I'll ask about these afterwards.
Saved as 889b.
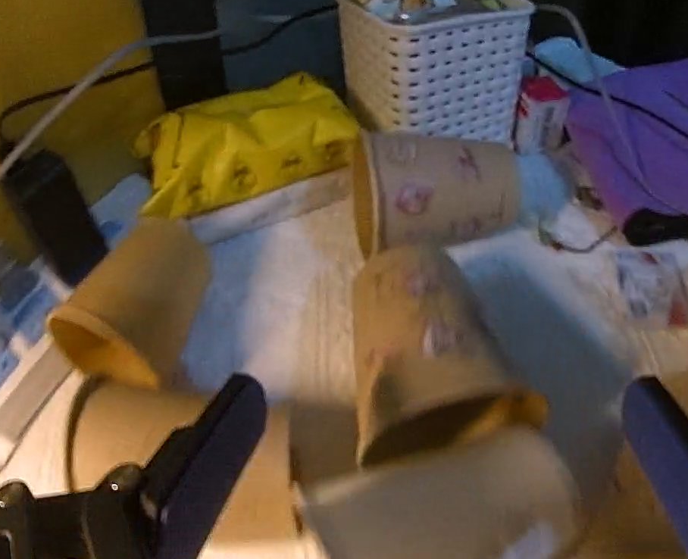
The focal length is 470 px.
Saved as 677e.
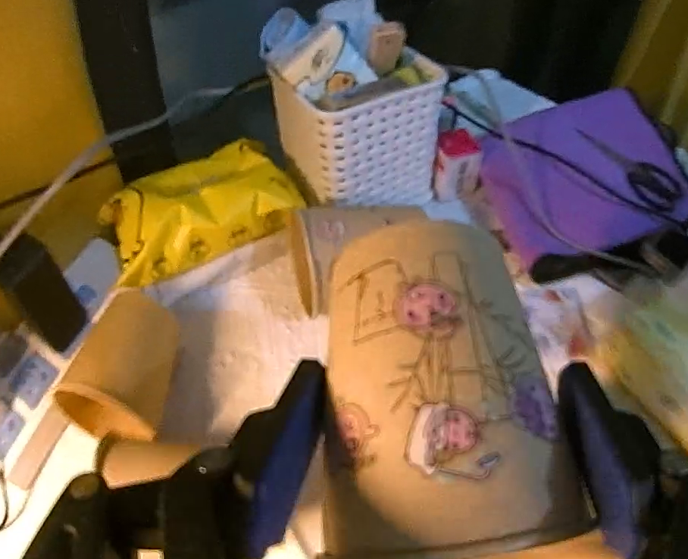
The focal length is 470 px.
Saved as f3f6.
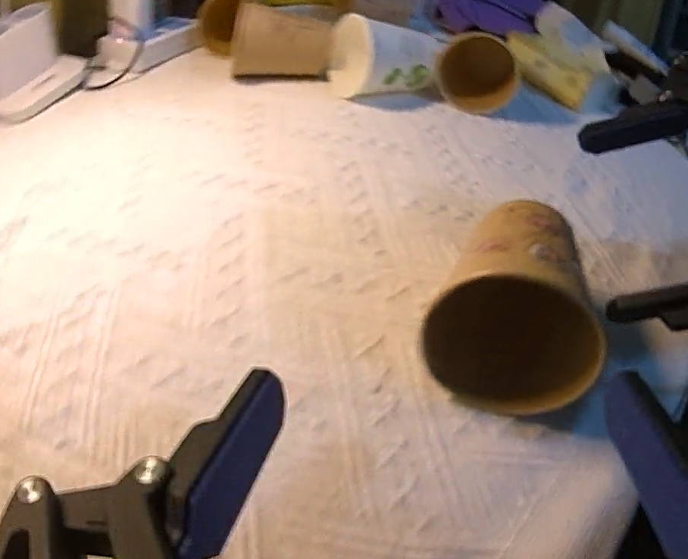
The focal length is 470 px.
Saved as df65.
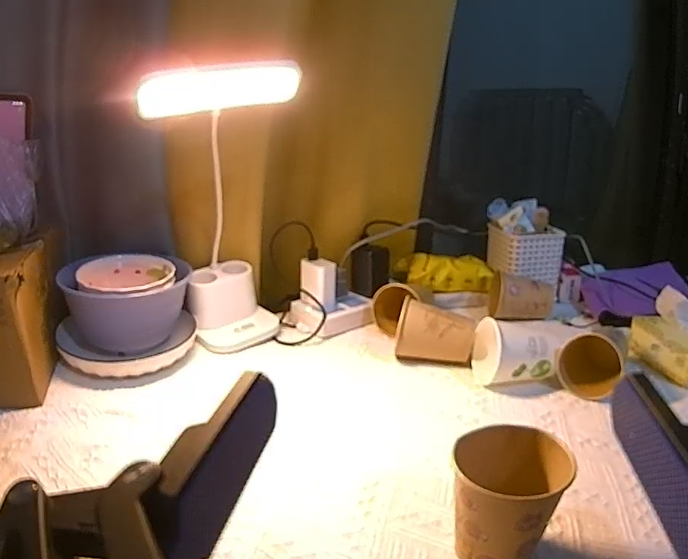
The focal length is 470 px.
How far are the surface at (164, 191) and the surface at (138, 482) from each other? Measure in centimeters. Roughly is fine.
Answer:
Close to 51 cm.
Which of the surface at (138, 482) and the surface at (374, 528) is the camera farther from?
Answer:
My answer is the surface at (374, 528).
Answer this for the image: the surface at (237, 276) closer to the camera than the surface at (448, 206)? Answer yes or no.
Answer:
Yes.
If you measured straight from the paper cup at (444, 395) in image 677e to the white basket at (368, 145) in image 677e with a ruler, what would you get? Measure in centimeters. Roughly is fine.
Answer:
Looks like 23 cm.
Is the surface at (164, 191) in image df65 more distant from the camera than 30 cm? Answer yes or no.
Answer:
Yes.
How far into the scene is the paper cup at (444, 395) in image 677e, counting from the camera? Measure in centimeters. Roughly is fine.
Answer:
I'd estimate 9 cm.
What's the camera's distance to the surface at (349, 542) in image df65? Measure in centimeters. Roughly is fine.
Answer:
About 28 cm.
